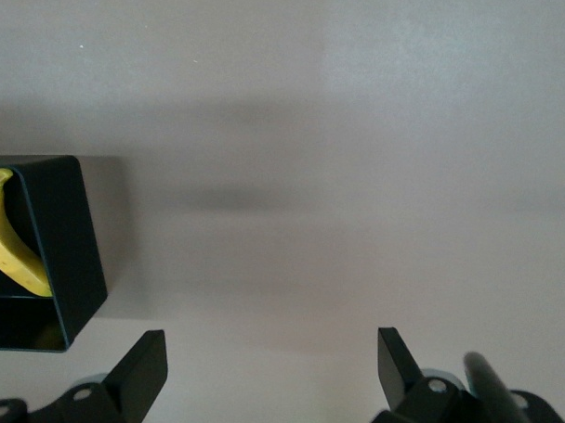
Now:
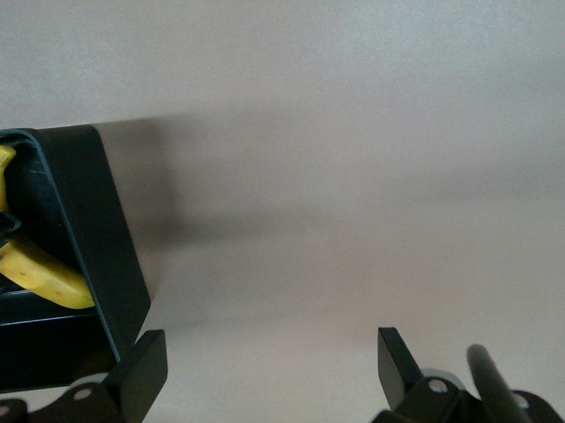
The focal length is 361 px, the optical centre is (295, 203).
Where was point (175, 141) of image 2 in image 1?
[135, 175]
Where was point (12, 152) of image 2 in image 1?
[10, 173]
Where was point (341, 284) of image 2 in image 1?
[260, 303]
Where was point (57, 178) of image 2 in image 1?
[33, 202]
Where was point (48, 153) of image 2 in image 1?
[29, 184]
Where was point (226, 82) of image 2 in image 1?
[176, 136]
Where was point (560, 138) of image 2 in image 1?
[443, 211]
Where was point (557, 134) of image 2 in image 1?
[439, 207]
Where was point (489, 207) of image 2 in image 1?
[383, 258]
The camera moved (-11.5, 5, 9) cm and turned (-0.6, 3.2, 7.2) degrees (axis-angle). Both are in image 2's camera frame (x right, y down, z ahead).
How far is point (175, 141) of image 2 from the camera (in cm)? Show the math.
In image 1: (135, 175)
Lens distortion: small
Corrected for the turn = (135, 175) rotated by (0.6, -3.2, -7.2) degrees = (108, 193)
Shift in x = 108 - 175 = -67 px
Pixels from centre = 108 - 295 = -187 px
Depth = (focal length * move right - pixels from centre * move ahead) / shift = (361 * (-11.5) - (-187) * 9) / (-67) = (-4151.5 - (-1683)) / (-67) = -2468.5 / (-67) = 36.8 cm
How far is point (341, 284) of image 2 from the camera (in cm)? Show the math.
In image 1: (260, 303)
Lens distortion: small
Corrected for the turn = (260, 303) rotated by (0.6, -3.2, -7.2) degrees = (252, 304)
Shift in x = 252 - 341 = -89 px
Pixels from centre = 252 - 295 = -43 px
Depth = (focal length * move right - pixels from centre * move ahead) / shift = (361 * (-11.5) - (-43) * 9) / (-89) = (-4151.5 - (-387)) / (-89) = -3764.5 / (-89) = 42.3 cm
